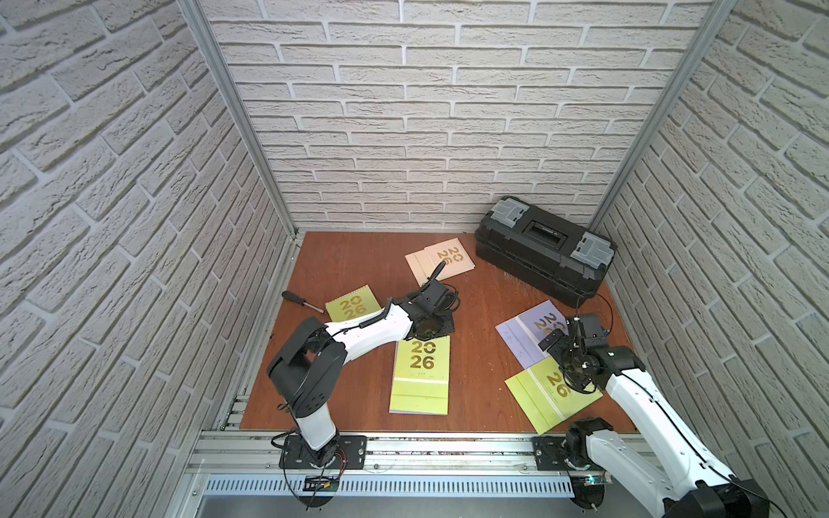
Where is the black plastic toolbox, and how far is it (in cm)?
(564, 260), 92.8 cm
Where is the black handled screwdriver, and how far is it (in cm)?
(289, 295), 102.4 cm
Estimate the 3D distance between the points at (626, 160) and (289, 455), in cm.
129.0
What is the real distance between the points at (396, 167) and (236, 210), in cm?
50.6
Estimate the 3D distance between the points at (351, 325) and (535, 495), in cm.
59.4
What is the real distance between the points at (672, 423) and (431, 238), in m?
0.90
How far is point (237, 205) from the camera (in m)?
0.91
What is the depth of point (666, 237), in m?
0.88
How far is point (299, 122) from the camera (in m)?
0.94
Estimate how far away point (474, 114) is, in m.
0.92
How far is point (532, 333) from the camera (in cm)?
95.0
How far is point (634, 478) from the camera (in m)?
0.53
